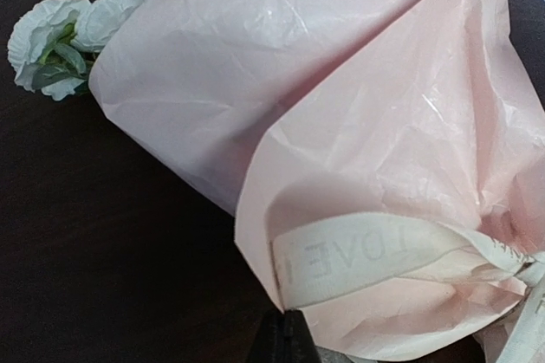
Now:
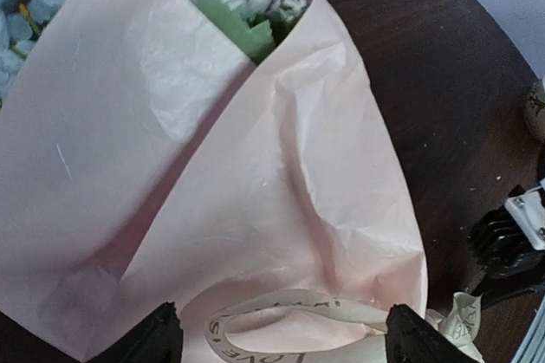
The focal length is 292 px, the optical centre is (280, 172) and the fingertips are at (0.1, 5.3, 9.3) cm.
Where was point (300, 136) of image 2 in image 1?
[484, 26]
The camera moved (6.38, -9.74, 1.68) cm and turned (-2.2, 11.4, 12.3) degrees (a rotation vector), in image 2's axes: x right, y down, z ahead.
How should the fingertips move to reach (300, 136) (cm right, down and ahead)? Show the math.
Same point in image 1: (484, 26)
Lens distortion: too large to triangulate
Estimated depth ≈ 13.1 cm
Right of the camera = (x − centre x) × depth ÷ focal length = (300 − 280) × 13.1 ÷ 292 = 0.9 cm
Down from the camera = (y − centre y) × depth ÷ focal length = (136 − 172) × 13.1 ÷ 292 = -1.6 cm
Offset = (right, down, depth) − fingertips = (0.9, -1.6, 13.1) − (0.1, 5.3, 9.3) = (0.8, -6.9, 3.8) cm
Between the fingers? no
